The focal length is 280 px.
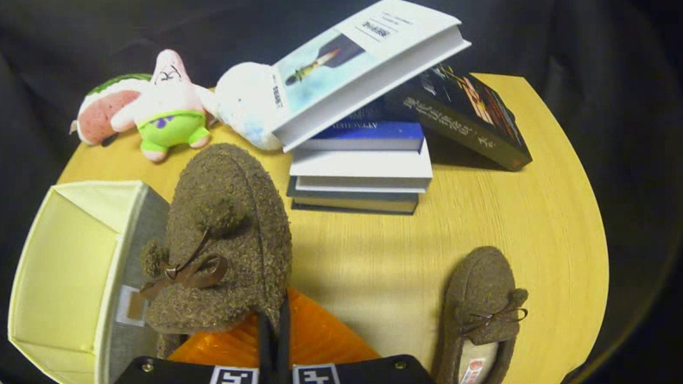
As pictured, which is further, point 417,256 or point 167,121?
point 167,121

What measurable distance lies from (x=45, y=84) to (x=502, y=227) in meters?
1.311

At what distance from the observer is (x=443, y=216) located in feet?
1.193

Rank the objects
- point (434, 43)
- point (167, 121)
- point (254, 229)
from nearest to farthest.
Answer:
1. point (254, 229)
2. point (434, 43)
3. point (167, 121)

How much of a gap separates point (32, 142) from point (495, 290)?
1.331 m

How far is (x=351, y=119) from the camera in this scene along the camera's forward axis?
0.331 meters

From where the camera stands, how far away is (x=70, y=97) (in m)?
0.574

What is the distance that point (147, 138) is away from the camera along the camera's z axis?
415 mm

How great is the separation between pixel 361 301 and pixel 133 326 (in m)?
0.245

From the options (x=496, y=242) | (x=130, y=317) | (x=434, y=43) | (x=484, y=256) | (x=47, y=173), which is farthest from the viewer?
(x=47, y=173)

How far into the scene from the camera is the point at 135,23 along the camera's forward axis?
1.437 ft

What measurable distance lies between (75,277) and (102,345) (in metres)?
0.220

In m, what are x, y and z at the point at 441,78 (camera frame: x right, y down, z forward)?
(0.141, -0.165, 0.333)

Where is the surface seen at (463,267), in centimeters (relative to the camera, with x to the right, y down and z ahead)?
(13.7, 9.3, 28.1)

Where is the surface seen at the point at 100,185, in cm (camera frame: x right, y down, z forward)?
(-26.4, -0.5, 23.2)

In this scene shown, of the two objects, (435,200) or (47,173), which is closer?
(435,200)

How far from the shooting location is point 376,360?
0.075m

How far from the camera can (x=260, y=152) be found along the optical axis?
45.0 centimetres

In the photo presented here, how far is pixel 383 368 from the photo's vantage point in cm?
7.0

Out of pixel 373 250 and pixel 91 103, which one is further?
pixel 91 103

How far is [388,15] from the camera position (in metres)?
0.289

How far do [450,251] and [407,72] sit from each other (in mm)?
243

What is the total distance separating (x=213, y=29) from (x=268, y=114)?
438mm
